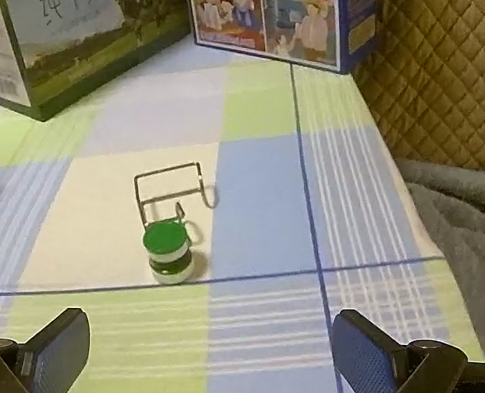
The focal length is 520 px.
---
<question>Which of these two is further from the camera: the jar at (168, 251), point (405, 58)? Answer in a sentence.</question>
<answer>Point (405, 58) is the more distant one.</answer>
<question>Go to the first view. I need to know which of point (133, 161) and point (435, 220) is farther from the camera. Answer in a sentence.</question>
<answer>I'd go with point (435, 220).</answer>
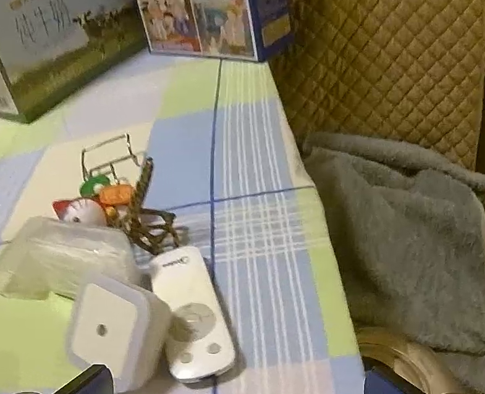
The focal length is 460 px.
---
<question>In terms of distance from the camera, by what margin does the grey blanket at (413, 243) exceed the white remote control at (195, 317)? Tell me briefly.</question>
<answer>About 14.5 inches further away.</answer>
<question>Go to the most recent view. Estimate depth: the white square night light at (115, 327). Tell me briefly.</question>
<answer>Somewhere near 10.3 inches.</answer>
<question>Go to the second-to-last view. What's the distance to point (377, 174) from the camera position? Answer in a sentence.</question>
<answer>It's roughly 16.9 inches from the lens.</answer>
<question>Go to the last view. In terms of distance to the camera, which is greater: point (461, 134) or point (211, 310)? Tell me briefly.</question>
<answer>point (461, 134)</answer>
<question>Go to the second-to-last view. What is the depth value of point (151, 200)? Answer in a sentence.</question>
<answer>Point (151, 200) sits about 16.9 inches away.</answer>
